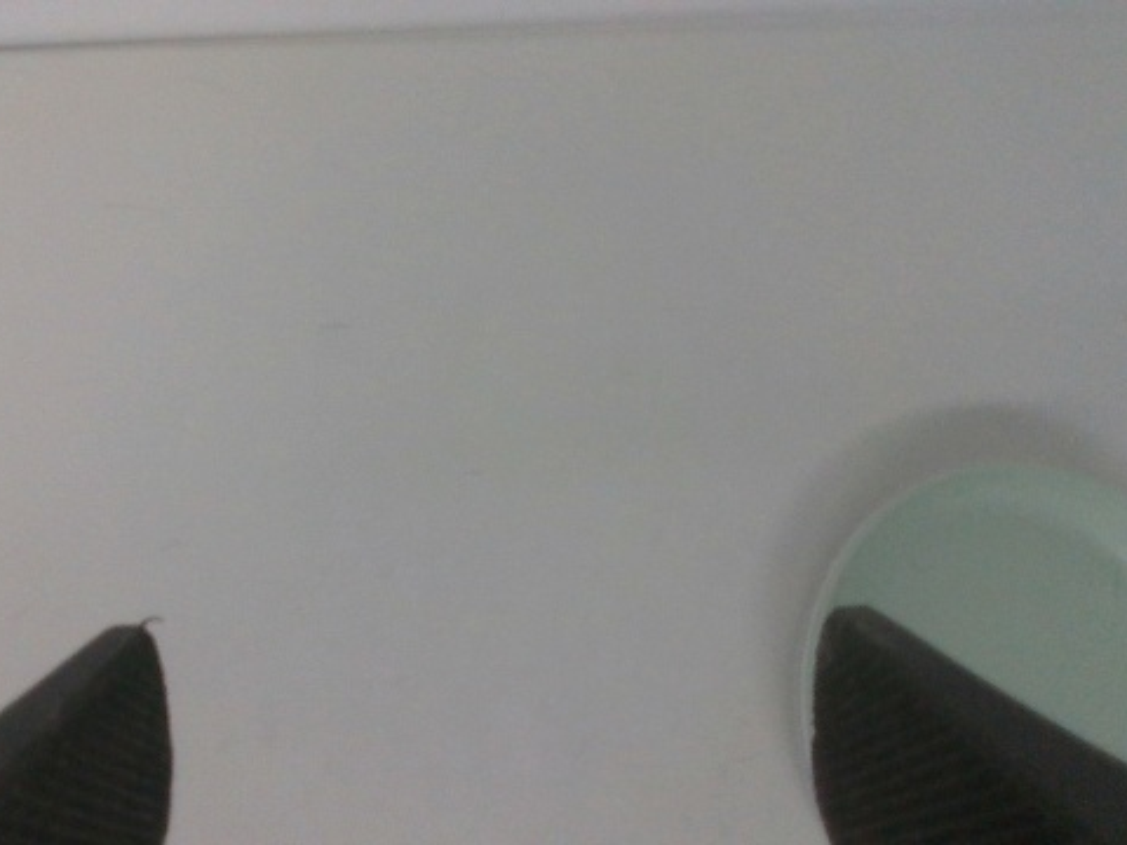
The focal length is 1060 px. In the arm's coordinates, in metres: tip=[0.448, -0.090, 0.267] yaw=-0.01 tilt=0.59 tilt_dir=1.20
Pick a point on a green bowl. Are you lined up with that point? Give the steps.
Green bowl: pixel (1008, 623)
Where the gripper would land: (307, 650)
Error right in the picture ≈ 0.270 m
Error up in the picture ≈ 0.001 m
Picture right, in the arm's axes = (cos(yaw), sin(yaw)) = (cos(-0.01), sin(-0.01)) = (1.000, -0.010)
Picture up, in the arm's axes = (-sin(yaw), cos(yaw)) = (0.010, 1.000)
Move = error right × picture right + error up × picture up = 0.270 × (1.000, -0.010) + 0.001 × (0.010, 1.000) = (0.270, -0.002) m
Goal = tip + move = (0.448, -0.090) + (0.270, -0.002) = (0.718, -0.092) m
Length of the move = √(0.270² + (-0.002)²) = 0.270 m
Lined up (within 0.02 m)? 0.270 ≥ 0.02, so no
